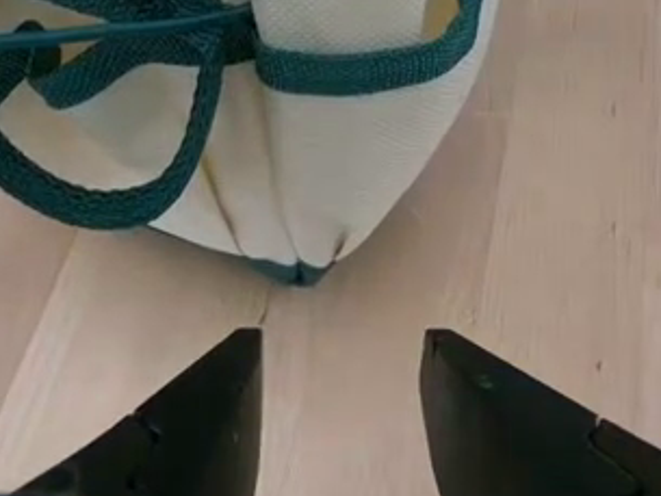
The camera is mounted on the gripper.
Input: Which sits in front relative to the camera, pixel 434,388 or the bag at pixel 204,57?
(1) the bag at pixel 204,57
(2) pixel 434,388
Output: (2)
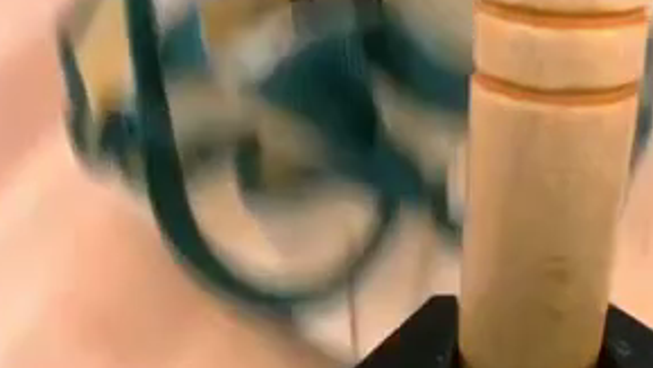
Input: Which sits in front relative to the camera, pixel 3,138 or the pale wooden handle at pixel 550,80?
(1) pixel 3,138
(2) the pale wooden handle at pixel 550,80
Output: (2)
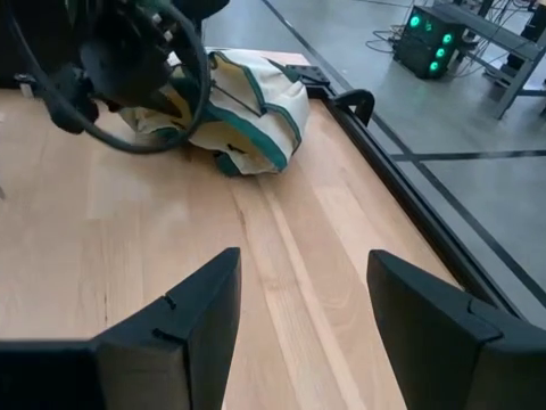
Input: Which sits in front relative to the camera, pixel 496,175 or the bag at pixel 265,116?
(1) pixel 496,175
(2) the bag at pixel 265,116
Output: (2)
